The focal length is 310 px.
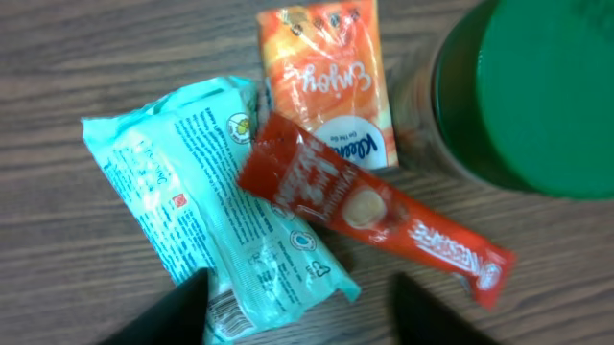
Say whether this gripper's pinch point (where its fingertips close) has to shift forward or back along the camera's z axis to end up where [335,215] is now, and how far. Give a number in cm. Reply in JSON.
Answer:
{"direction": "forward", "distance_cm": 3.4}

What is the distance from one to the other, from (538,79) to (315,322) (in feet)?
0.487

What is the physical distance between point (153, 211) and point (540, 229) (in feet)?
0.663

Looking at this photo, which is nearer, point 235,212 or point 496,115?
point 496,115

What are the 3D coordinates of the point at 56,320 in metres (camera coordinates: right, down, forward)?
(-0.128, 0.077, 0.159)

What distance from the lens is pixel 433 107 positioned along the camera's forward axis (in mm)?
105

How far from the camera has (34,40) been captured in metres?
0.148

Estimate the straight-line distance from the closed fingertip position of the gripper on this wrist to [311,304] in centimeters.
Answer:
6.1

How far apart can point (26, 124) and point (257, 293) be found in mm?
140

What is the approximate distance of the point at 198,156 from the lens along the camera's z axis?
0.133 metres

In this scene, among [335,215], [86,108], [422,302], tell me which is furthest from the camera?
[86,108]

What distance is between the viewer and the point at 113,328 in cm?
16.1

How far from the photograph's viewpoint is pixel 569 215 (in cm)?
17.3

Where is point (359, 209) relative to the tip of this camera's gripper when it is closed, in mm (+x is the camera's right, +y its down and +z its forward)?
(23, -19, 36)

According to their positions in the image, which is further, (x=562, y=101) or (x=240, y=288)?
(x=240, y=288)

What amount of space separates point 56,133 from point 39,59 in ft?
0.118

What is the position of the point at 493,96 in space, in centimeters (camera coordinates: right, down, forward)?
(5.1, -2.0, 8.3)

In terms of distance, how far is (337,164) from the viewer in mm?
125

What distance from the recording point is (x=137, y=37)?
151mm

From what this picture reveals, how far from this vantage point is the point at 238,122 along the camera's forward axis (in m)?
0.128

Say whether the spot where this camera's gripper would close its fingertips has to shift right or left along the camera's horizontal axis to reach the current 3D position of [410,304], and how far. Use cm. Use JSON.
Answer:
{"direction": "right", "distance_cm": 2.5}

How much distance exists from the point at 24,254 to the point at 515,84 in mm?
221

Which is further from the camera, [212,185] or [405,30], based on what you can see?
[405,30]

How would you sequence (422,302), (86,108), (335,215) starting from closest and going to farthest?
(422,302) < (335,215) < (86,108)

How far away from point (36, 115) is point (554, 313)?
29.7 cm

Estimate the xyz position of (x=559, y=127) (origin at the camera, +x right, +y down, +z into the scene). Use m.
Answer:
(0.070, -0.012, 0.084)

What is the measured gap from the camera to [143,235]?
159 mm
